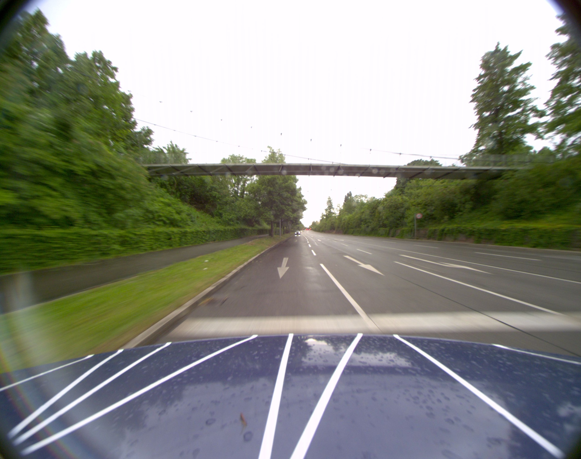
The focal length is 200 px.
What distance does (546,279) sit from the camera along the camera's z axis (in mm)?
6478

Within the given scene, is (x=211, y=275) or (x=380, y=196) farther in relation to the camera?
(x=380, y=196)

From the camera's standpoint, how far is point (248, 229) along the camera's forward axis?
30.0 meters

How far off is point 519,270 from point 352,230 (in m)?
43.1

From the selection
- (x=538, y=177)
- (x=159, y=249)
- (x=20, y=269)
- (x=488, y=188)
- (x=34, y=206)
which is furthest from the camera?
(x=488, y=188)

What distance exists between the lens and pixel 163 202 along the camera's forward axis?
50.6ft

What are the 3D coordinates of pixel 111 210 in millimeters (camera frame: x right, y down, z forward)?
(-9345, -1098, 10587)

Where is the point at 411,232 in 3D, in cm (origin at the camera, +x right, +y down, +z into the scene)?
(1488, 4, 2531)

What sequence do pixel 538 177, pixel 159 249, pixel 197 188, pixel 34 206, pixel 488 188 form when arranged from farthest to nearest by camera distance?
pixel 197 188 > pixel 488 188 > pixel 538 177 > pixel 159 249 > pixel 34 206

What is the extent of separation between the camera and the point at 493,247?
14341 millimetres

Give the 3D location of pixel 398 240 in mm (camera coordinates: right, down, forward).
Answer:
(14040, 1150, 26749)

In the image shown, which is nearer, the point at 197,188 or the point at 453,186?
the point at 453,186

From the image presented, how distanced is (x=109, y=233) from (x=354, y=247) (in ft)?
54.3

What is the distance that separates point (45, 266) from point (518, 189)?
26.1m

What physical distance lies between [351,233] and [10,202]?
49.8 meters

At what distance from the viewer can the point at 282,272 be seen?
814 centimetres

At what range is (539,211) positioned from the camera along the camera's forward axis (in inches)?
524

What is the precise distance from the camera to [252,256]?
12080mm

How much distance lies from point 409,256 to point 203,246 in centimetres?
1399

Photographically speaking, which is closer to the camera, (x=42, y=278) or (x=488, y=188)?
(x=42, y=278)

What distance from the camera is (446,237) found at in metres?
19.5

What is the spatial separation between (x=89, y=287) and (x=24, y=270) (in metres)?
3.13

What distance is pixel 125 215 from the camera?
1032 centimetres
